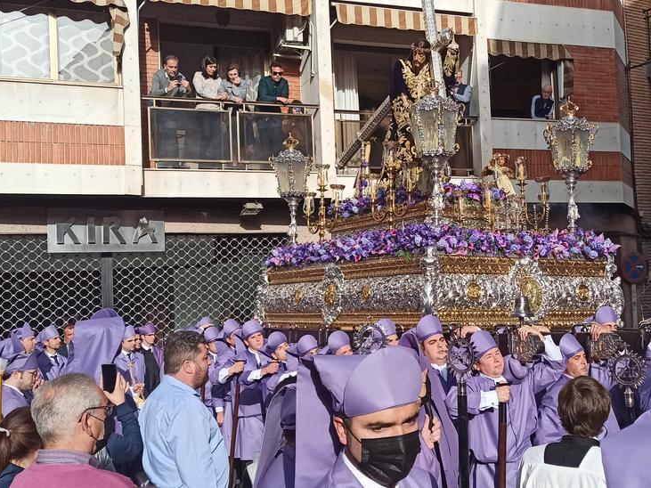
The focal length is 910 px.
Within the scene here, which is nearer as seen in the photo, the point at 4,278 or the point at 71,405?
the point at 71,405

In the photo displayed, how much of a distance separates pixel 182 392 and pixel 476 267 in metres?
4.86

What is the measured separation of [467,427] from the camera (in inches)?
201

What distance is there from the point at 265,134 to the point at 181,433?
10549 mm

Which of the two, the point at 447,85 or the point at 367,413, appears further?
the point at 447,85

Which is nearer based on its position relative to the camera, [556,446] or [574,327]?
[556,446]

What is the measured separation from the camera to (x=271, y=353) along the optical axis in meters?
9.22

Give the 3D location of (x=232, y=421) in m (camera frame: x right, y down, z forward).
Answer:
(-0.81, 1.57, 8.19)

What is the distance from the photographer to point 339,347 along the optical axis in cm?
673

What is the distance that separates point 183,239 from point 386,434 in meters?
12.3

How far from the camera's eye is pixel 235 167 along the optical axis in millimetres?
14812

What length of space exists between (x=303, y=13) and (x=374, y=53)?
2571 mm

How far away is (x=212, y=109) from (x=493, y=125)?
16.0 feet

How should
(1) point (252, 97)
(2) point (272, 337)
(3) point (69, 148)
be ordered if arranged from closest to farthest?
1. (2) point (272, 337)
2. (3) point (69, 148)
3. (1) point (252, 97)

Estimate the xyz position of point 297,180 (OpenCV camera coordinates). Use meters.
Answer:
(-0.38, -0.89, 12.89)

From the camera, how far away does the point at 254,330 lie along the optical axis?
31.5 feet

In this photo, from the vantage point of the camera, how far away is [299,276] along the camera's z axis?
39.0ft

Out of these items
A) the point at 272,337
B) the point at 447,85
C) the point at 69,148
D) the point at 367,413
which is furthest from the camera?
the point at 69,148

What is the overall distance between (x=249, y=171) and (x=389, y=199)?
4.48 metres

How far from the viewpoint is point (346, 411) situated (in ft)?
10.8

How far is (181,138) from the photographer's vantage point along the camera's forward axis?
574 inches

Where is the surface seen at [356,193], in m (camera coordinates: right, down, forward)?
(0.42, -0.67, 12.17)

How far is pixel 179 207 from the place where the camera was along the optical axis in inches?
599
